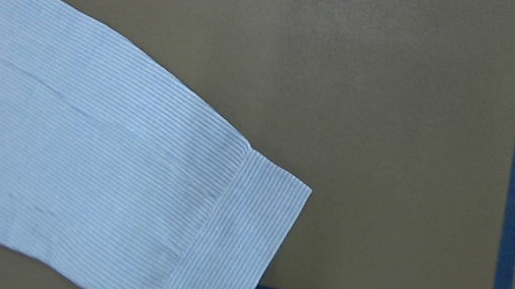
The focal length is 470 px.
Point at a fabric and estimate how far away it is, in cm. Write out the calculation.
Position in the image: (79, 160)
Edges: (12, 249), (132, 44)
Size in pixels = sqrt((132 - 12)^2 + (249 - 44)^2) = 238 px
True size ≈ 14.4 cm
Distance = focal length * true size / size in pixels = 470 * 14.4 / 238 = 28.4 cm
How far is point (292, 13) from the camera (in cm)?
28.8
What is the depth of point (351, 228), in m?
0.27
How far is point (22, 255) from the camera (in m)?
0.29
